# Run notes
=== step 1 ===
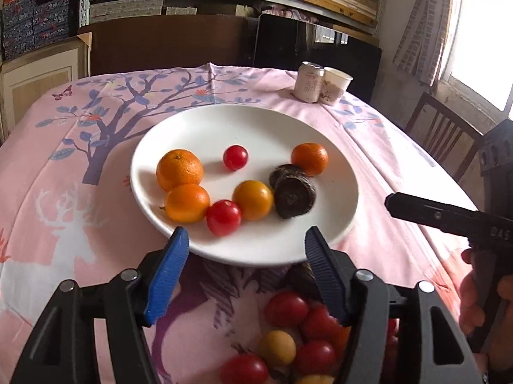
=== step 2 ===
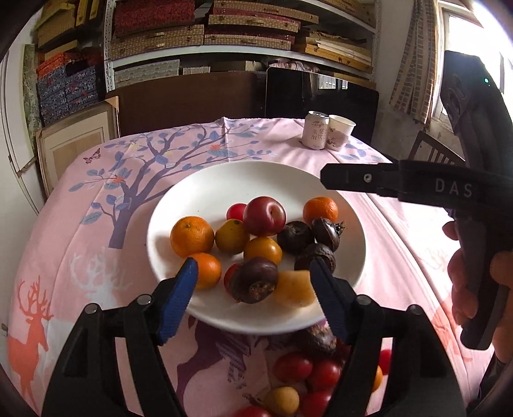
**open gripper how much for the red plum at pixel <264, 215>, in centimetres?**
Approximately 4.3 cm.

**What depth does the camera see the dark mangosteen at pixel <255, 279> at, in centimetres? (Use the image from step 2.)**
It's roughly 14.8 cm from the lens.

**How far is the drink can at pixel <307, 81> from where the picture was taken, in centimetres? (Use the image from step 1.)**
47.5 cm or so.

